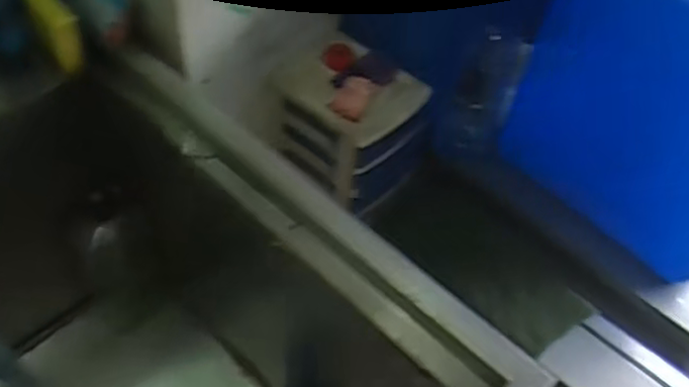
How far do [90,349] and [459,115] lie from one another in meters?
0.604

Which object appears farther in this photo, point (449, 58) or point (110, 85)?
point (449, 58)

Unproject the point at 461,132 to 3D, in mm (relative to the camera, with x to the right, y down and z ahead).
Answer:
(160, -83, 915)

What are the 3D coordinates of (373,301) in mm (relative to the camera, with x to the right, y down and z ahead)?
(24, 90, 558)

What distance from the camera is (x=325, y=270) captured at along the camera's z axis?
22.93 inches

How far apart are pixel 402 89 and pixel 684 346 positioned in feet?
1.538

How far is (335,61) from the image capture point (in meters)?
0.848

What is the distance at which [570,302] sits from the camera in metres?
0.822

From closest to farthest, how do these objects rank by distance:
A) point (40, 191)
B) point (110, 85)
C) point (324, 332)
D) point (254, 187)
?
point (254, 187)
point (110, 85)
point (40, 191)
point (324, 332)

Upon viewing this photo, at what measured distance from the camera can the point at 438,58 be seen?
2.799ft

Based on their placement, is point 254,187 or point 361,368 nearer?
point 254,187

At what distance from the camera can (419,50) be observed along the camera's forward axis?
0.847 metres

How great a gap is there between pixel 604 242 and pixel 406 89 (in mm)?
321

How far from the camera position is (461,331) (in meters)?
0.524

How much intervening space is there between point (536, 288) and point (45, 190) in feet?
1.987

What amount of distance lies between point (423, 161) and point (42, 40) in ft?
1.625

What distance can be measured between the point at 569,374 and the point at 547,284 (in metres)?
0.116

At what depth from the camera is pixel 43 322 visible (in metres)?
0.894

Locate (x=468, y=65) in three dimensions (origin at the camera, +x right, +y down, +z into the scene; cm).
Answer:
(16.0, -16.5, 86.3)

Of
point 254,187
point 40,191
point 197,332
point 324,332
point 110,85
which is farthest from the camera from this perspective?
point 197,332

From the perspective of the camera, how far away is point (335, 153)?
80.6 centimetres

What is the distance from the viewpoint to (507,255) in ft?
2.757

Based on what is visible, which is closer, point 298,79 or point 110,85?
point 110,85
